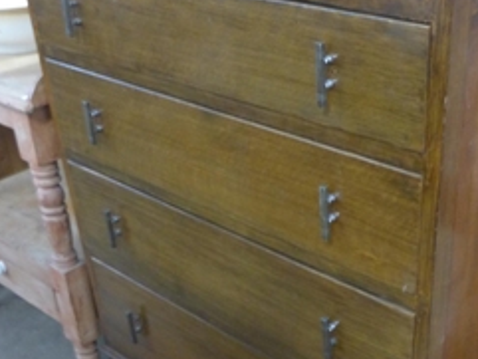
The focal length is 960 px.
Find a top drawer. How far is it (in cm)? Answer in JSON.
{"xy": [239, 48], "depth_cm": 130.0}
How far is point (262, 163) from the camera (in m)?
1.367
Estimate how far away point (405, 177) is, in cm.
120.6
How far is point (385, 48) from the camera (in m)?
1.141
